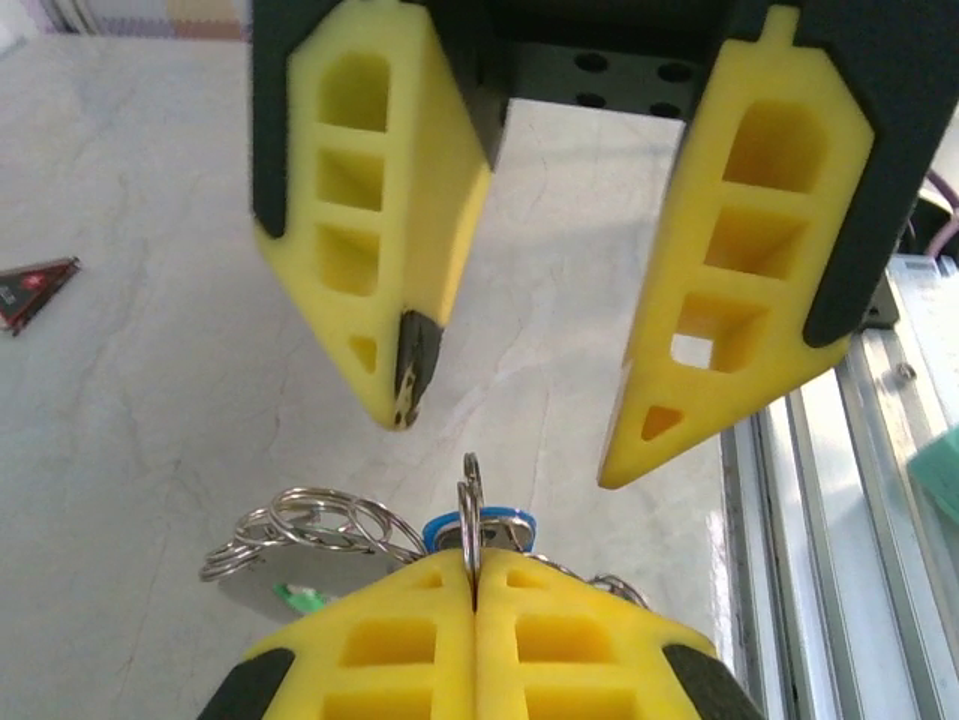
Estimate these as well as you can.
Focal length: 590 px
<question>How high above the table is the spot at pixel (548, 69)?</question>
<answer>21.4 cm</answer>
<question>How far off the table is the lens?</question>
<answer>27.1 cm</answer>
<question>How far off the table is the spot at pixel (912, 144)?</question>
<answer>23.2 cm</answer>
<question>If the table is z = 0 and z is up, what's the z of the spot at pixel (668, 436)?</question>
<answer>19.8 cm</answer>
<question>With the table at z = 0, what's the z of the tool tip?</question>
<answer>17.6 cm</answer>
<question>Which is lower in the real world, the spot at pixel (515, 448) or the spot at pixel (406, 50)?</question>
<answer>the spot at pixel (515, 448)</answer>
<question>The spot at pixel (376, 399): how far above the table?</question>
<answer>19.4 cm</answer>
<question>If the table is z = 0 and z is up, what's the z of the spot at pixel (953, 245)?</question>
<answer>0.0 cm</answer>
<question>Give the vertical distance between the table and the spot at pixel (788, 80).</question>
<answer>23.6 cm</answer>
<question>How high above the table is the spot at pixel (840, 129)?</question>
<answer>23.2 cm</answer>
